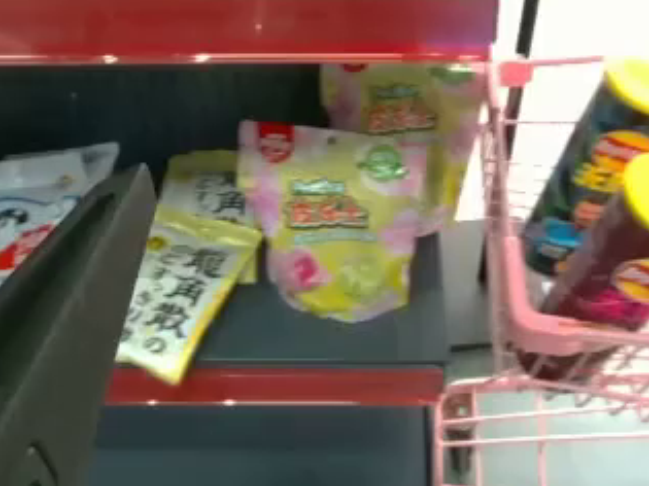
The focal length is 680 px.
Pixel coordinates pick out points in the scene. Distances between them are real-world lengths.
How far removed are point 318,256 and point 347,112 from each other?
0.163m

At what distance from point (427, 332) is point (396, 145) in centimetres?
20.3

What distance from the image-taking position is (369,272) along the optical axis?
645mm

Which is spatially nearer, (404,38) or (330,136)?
(404,38)

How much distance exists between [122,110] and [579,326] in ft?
1.909

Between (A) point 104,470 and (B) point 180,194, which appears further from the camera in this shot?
(A) point 104,470

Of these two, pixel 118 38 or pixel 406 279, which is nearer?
pixel 118 38

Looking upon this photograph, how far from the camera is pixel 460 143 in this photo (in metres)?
0.693

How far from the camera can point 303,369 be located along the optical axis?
669 mm

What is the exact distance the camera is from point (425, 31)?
0.348 meters

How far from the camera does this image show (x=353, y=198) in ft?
1.956

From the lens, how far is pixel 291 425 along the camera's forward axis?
3.327ft

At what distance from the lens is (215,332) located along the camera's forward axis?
0.696 metres

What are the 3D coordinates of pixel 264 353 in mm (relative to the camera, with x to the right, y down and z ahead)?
(-58, 108, 679)

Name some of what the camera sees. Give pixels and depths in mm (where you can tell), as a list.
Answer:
- dark can (588,161): 494 mm
- maroon can (623,250): 398 mm
- pink cart (567,384)

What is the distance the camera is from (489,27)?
34.5 cm

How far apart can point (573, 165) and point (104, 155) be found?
1.826 feet

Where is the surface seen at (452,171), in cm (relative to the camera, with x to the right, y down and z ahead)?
(13.6, -7.6, 70.9)
